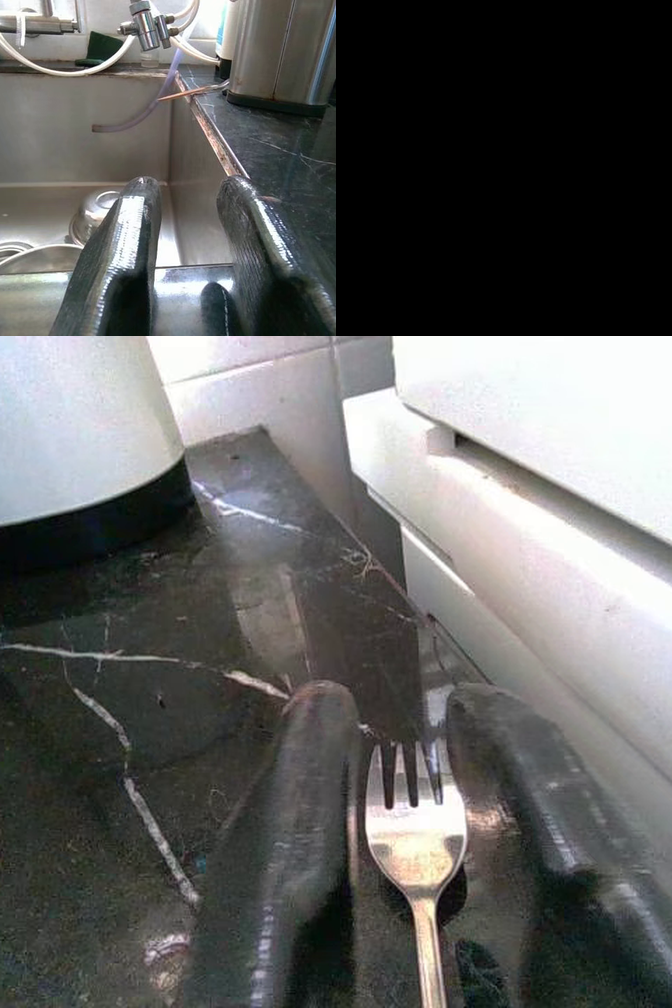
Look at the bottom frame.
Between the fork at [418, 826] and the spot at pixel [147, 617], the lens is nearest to the fork at [418, 826].
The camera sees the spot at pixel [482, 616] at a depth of 28.1 cm.
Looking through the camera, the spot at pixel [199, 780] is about 17.7 cm away.
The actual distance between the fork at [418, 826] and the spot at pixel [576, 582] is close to 12.5 cm.
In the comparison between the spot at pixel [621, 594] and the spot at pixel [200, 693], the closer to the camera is the spot at pixel [621, 594].
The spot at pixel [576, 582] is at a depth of 19.9 cm.
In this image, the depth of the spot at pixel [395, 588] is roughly 24.8 cm.
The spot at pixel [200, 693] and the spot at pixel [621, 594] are 15.0 cm apart.
